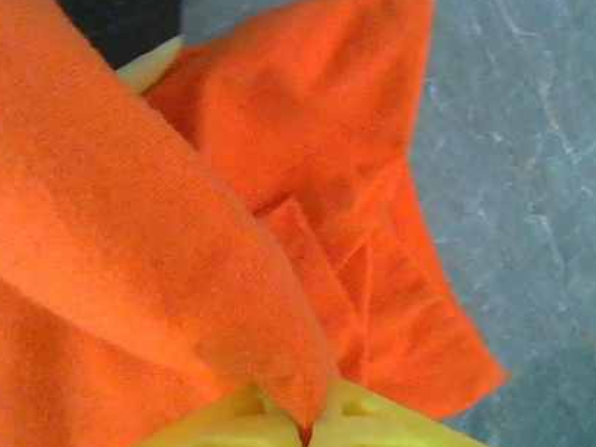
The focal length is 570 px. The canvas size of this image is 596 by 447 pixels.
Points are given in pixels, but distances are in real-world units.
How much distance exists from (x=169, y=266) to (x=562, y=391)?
0.287 metres

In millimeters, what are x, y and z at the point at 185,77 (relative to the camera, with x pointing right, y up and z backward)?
(-37, 48, -184)

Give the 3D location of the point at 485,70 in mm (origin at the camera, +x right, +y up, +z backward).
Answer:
(90, 73, -265)

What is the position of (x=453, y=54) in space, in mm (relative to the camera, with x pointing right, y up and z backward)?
(72, 78, -256)

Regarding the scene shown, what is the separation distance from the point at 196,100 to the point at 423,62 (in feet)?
0.309

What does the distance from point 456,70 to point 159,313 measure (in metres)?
0.217

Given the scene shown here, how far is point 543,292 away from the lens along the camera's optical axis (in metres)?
0.291

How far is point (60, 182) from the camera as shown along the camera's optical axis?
0.230ft

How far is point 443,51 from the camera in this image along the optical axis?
25.3 cm

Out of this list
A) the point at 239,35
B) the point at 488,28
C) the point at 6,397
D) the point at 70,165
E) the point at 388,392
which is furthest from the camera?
the point at 488,28

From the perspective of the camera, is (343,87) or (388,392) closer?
(343,87)

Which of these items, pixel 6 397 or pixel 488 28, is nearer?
pixel 6 397

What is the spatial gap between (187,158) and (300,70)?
13.0 cm

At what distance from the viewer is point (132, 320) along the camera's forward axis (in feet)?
0.262

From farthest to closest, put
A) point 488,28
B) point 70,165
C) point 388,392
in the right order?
point 488,28, point 388,392, point 70,165

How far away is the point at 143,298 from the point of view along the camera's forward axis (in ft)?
0.256

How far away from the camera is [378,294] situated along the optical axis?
23.2cm

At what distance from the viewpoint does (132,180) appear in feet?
0.245

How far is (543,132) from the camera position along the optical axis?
0.935ft

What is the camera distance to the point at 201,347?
0.082 meters

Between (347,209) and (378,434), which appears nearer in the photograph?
(378,434)

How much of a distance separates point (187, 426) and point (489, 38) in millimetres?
246

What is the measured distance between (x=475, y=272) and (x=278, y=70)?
0.140 metres
